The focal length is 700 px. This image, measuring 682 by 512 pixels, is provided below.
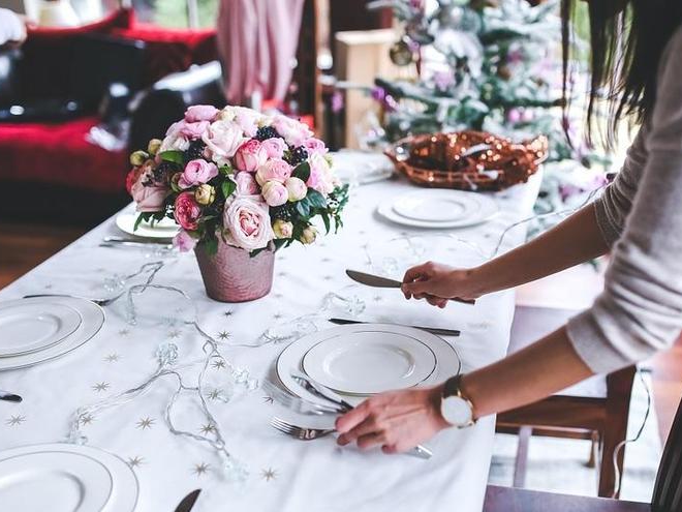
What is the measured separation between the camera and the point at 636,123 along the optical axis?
0.89 m

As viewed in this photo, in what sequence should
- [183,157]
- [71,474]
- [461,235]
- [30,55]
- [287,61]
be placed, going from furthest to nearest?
[30,55]
[287,61]
[461,235]
[183,157]
[71,474]

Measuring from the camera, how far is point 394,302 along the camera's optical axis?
43.5 inches

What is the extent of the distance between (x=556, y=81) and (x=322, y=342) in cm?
255

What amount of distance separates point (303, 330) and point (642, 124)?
21.4 inches

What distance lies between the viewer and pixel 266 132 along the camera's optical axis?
1047mm

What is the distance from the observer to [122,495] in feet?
2.26

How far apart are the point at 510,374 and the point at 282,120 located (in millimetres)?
562

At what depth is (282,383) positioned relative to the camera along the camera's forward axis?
34.5 inches

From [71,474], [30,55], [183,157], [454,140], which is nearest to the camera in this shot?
[71,474]

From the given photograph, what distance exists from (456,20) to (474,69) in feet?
0.61

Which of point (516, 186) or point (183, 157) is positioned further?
point (516, 186)

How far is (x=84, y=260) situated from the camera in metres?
1.30

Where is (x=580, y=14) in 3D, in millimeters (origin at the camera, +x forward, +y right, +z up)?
(2581, 899, 905)

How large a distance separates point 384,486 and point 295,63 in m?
3.41

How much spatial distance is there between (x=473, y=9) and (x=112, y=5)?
143 inches

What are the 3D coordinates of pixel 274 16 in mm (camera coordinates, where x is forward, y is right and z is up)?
(3377, -320, 1155)

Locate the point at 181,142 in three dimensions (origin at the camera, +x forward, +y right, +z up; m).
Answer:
(1.02, -0.23, 0.16)

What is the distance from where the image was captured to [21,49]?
430 centimetres

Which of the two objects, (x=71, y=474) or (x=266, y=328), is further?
(x=266, y=328)

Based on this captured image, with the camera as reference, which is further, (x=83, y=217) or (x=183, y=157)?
(x=83, y=217)

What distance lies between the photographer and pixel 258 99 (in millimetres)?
3516

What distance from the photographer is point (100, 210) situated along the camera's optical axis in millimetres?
3629
